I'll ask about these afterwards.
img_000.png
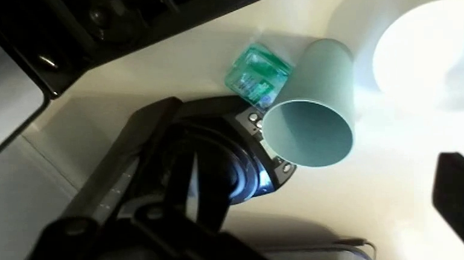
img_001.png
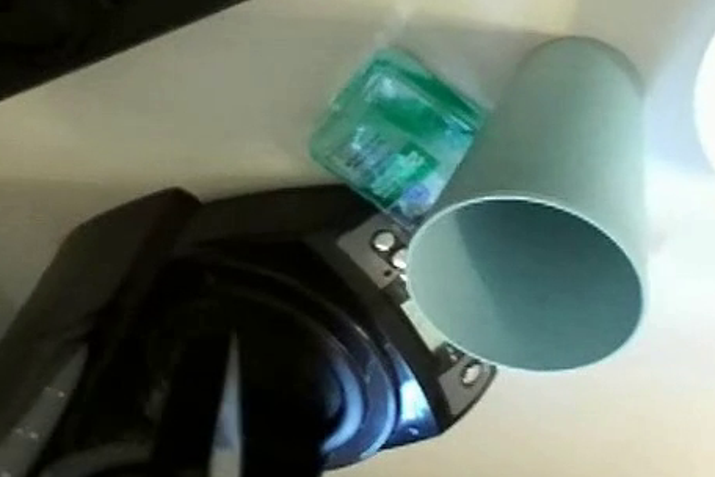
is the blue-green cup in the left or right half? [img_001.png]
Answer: right
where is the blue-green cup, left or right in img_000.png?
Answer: right
